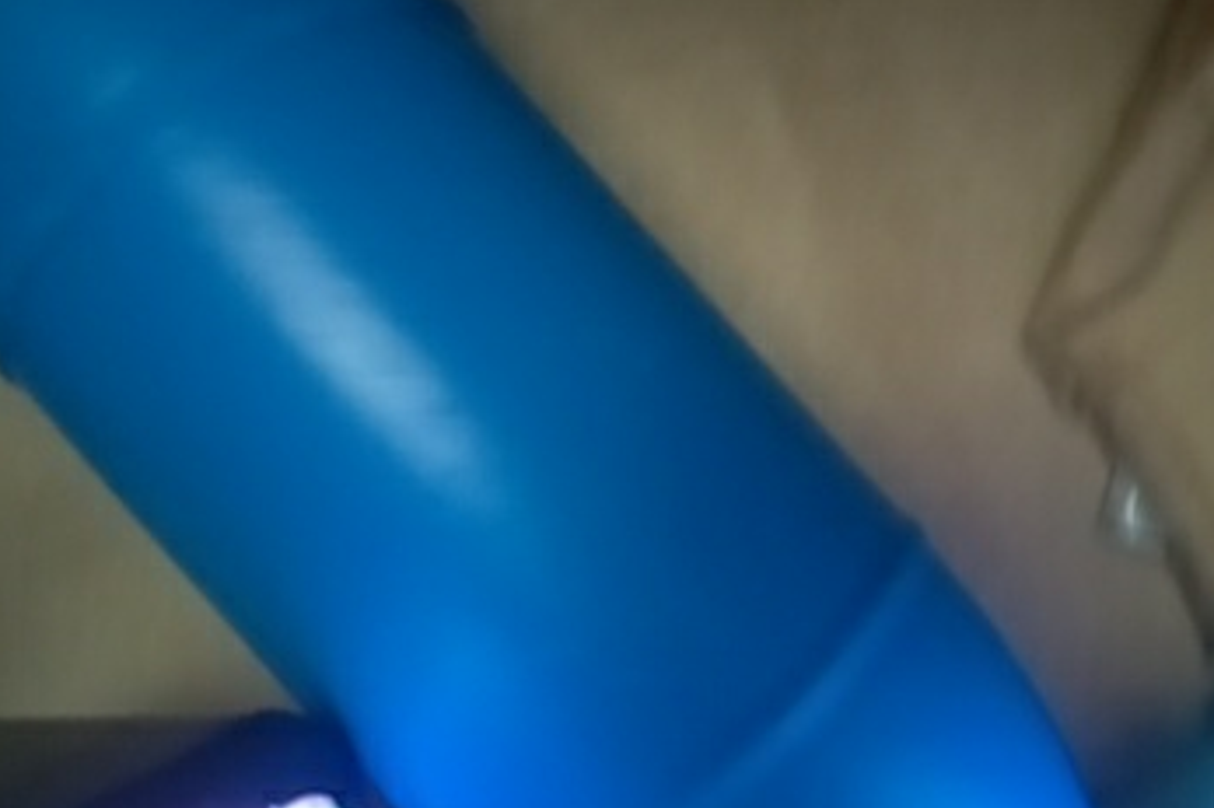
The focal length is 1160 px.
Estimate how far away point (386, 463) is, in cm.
6.5
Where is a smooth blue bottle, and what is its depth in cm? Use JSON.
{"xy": [547, 585], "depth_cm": 6.5}
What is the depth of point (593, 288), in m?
0.070
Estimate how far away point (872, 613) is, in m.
0.068
